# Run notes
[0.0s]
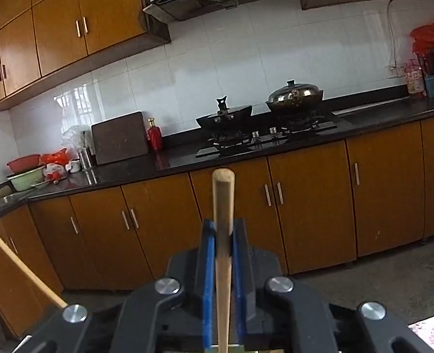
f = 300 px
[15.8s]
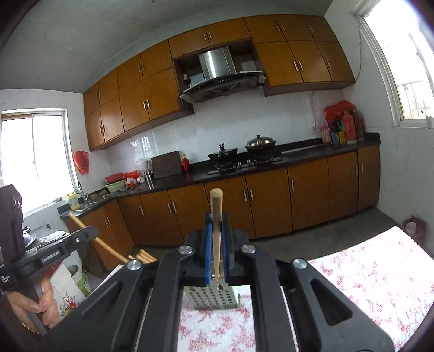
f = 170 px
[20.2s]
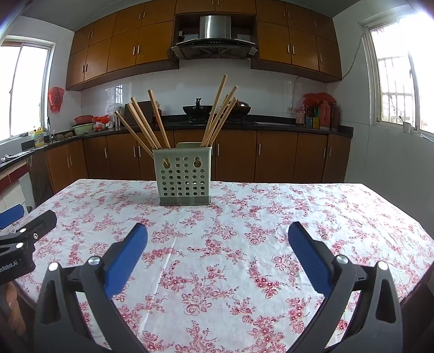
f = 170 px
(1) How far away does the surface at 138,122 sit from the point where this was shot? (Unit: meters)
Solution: I'd say 0.31m.
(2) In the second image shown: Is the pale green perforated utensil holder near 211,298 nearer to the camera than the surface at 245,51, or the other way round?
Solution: The pale green perforated utensil holder near 211,298 is closer to the camera.
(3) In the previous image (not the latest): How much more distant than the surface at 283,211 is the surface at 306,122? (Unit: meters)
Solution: 0.28m, approximately.
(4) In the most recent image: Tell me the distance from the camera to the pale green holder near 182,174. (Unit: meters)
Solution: Estimated at 0.38m.
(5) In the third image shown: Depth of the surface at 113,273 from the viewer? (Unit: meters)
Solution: Its depth is about 0.06m.
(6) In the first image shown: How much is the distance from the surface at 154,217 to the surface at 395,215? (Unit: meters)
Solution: Estimated: 1.26m.
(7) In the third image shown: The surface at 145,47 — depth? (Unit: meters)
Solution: Looks like 1.34m.
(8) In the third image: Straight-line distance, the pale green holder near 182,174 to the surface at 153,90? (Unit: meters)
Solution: Somewhere around 1.97m.
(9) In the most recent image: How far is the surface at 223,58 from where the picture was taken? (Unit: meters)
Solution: I'd estimate 1.74m.
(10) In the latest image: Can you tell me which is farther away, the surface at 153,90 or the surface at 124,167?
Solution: The surface at 153,90 is further away.
